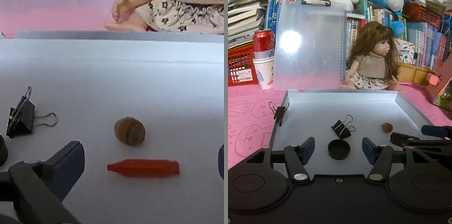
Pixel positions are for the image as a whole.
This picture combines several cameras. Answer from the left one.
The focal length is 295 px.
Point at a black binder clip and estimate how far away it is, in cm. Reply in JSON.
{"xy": [22, 114], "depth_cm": 21.1}
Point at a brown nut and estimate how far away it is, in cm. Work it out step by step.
Pixel: (130, 130)
Edge pixels: (114, 131), (145, 131)
Size in pixels = 145 - 114 = 31 px
Actual size ≈ 2.2 cm
Distance = focal length × actual size / size in pixels = 295 × 2.2 / 31 = 20.9 cm
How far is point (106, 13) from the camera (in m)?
0.379
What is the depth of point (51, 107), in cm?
23.9
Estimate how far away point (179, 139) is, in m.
0.210
